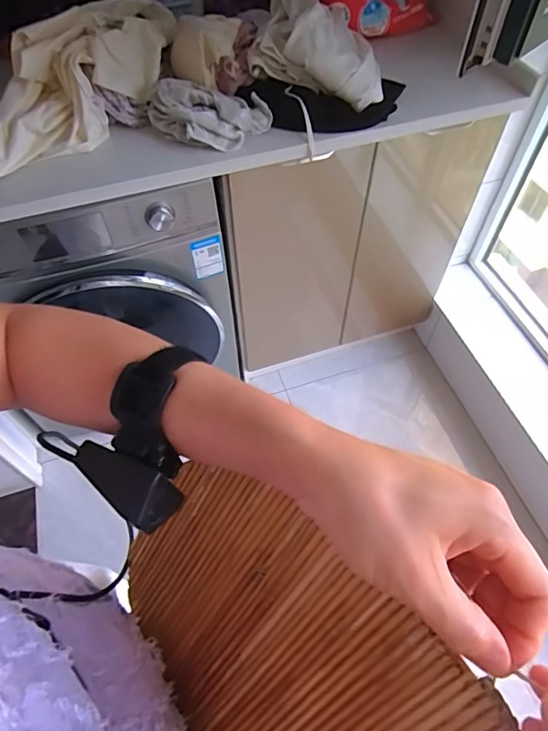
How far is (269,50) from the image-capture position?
32.14 inches

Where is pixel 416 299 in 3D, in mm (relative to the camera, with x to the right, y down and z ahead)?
(464, -222, 1558)

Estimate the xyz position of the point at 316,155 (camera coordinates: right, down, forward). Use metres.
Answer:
(0.079, -0.392, 0.861)

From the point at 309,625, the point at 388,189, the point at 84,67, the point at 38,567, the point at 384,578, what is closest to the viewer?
the point at 384,578

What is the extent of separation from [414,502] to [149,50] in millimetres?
880

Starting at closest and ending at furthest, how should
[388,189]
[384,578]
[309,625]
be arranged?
[384,578] → [309,625] → [388,189]

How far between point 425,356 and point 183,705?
1421 mm

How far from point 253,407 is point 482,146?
1667 millimetres

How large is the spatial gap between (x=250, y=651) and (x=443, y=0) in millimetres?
1272

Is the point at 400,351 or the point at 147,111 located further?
the point at 400,351

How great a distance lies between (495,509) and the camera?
0.769 feet

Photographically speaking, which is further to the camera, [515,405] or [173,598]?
[515,405]

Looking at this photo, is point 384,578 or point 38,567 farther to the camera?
point 38,567

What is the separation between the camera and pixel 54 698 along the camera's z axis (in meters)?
0.291

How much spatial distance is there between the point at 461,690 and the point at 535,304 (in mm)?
1520

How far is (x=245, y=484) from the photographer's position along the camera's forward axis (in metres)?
0.350

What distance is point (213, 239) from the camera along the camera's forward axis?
98.5 cm

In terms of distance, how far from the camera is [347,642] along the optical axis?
301 mm

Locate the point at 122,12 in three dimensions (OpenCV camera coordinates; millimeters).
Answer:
(-281, -654, 822)

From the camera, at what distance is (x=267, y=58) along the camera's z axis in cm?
82.8

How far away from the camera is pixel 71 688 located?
11.81 inches

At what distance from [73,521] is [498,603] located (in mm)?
1385

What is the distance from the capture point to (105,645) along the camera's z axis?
1.265 ft
